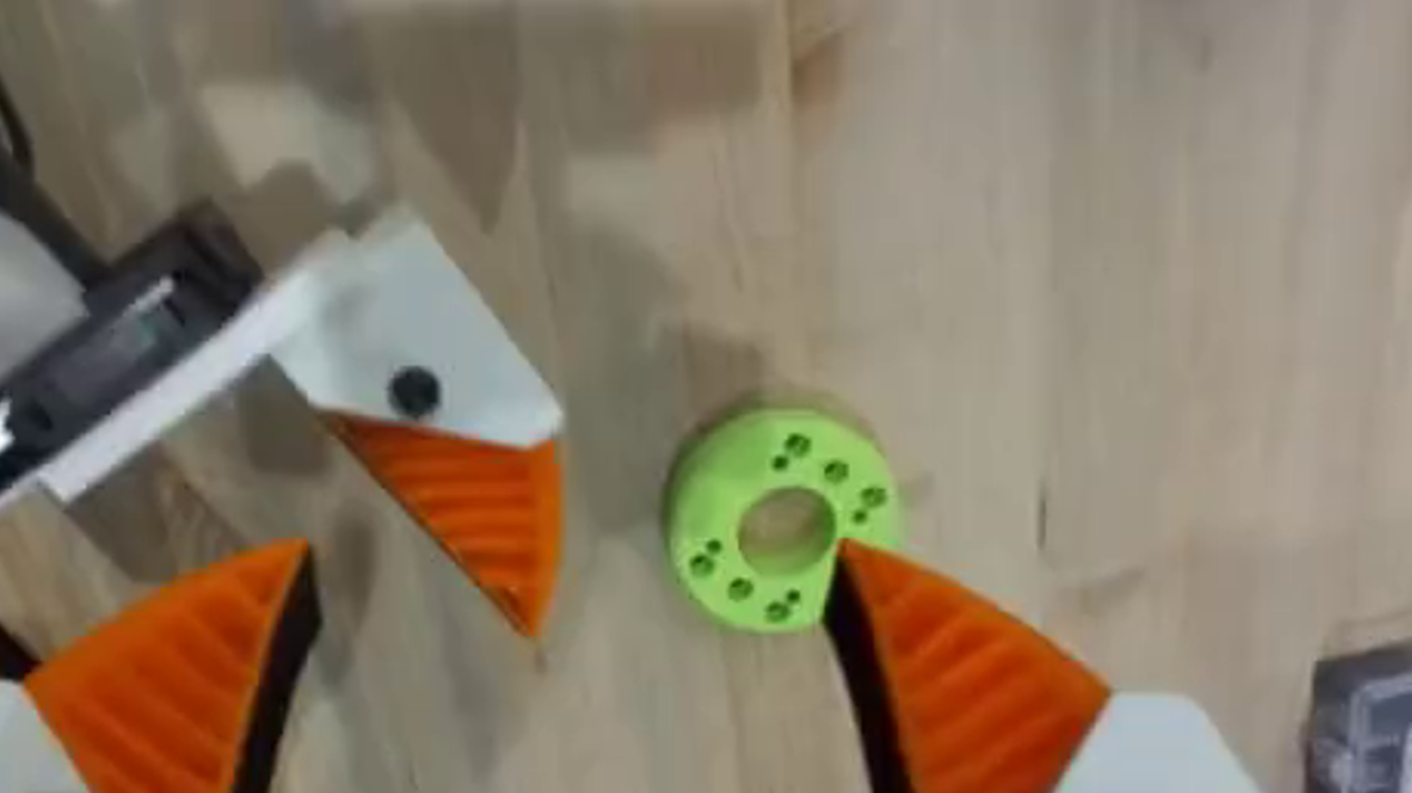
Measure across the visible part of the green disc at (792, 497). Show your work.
Real size ≈ 8.6 cm
Edge pixels: (690, 595), (857, 435)
Apparent size = √((857 − 690)² + (595 − 435)²) = 231 px
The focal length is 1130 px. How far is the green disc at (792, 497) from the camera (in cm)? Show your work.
Depth = focal length × real size / apparent size = 1130 × 8.6 / 231 = 42.1 cm
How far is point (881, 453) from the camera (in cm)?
43.7
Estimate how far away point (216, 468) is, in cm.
41.9
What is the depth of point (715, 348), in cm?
42.0
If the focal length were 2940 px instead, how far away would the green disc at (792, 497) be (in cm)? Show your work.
Depth = focal length × real size / apparent size = 2940 × 8.6 / 231 = 109.5 cm
